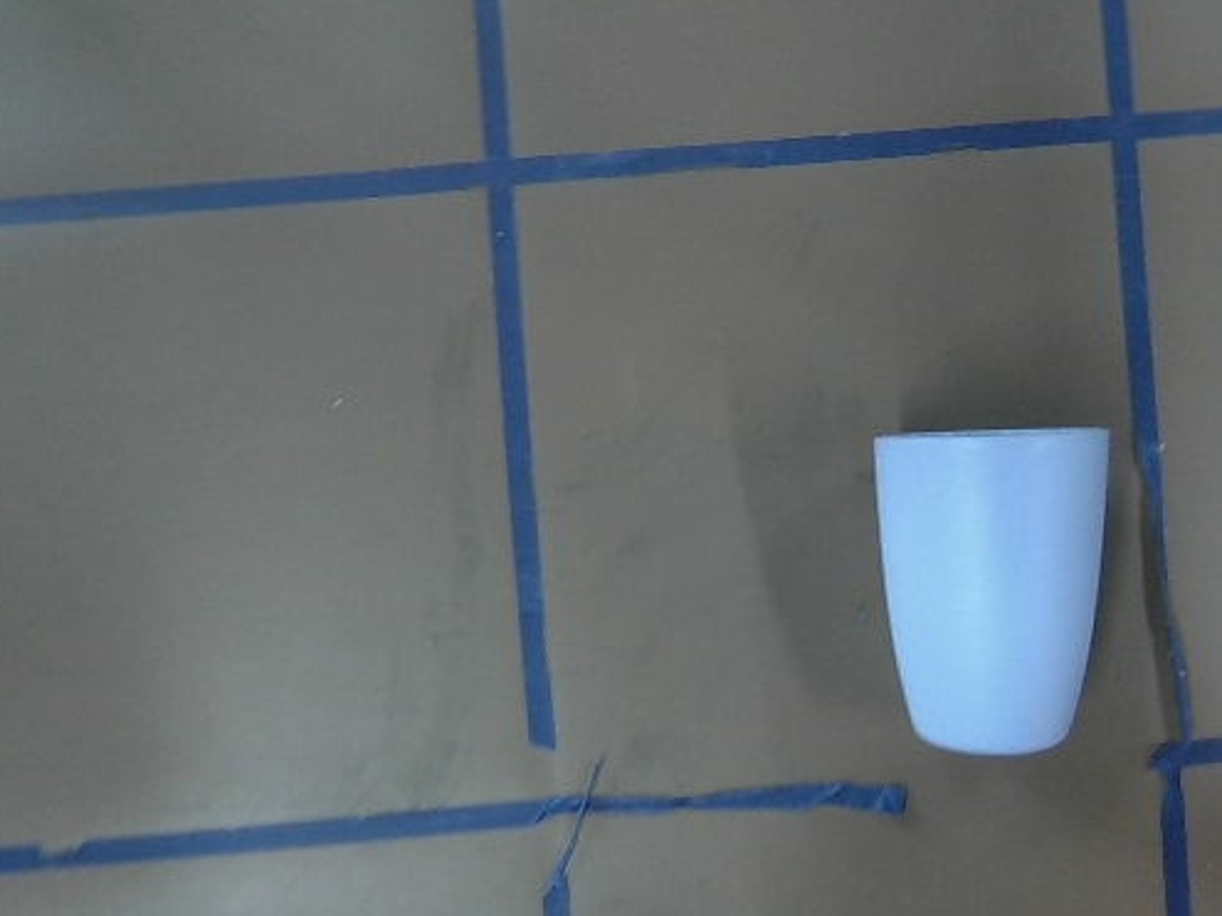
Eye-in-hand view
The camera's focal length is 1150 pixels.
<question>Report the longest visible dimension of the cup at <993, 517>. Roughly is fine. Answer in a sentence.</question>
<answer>It comes to about 11 centimetres.</answer>
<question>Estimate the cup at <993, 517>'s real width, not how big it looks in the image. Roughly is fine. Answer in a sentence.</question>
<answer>It measures about 7 centimetres.</answer>
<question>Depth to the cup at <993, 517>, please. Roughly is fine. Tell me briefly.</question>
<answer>Around 37 centimetres.</answer>
